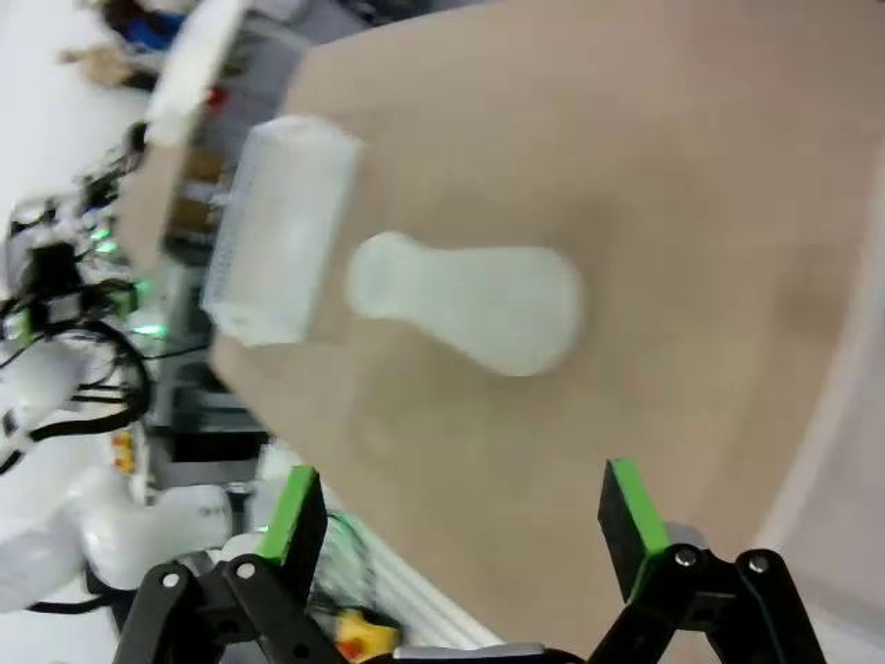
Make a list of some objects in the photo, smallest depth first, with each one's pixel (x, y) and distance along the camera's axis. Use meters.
white plastic bin: [827, 522], 0.234 m
white plastic bottle: [517, 310], 0.329 m
white plastic bin: [293, 179], 0.721 m

